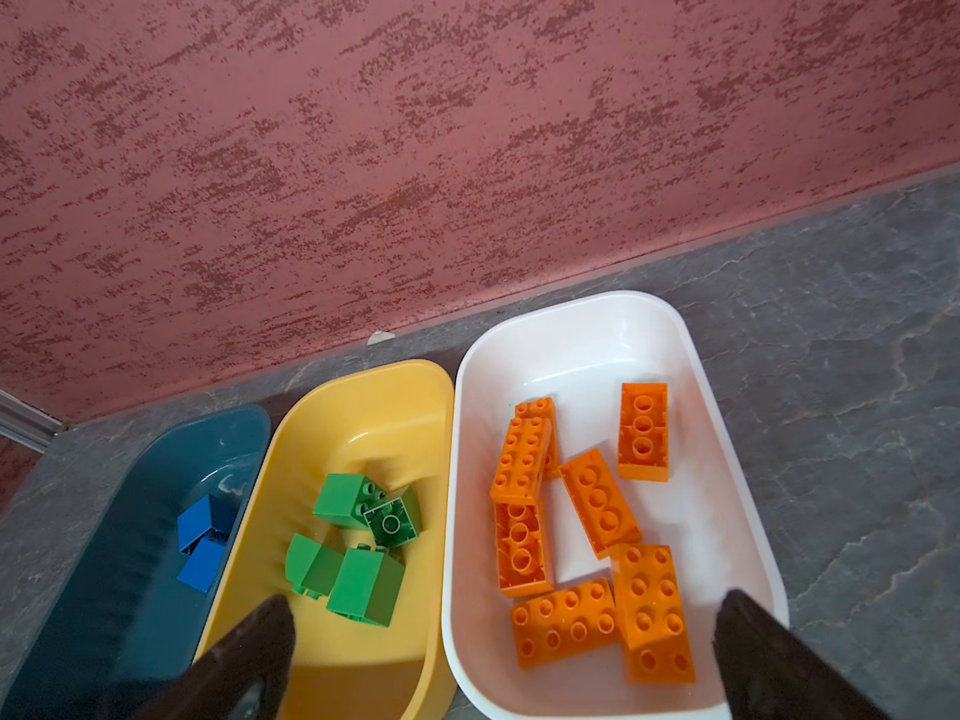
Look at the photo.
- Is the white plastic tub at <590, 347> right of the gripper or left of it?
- Right, as far as I can tell.
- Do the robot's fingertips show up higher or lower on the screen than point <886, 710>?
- The robot's fingertips are higher in the photo.
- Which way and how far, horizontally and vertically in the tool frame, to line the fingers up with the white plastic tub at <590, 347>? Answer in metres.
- Shift 0.078 m right and 0.053 m down.
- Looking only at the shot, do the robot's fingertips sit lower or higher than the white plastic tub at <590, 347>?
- The robot's fingertips are lower in the shot.
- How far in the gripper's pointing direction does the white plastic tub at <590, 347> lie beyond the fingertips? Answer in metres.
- That'd be 0.261 m.
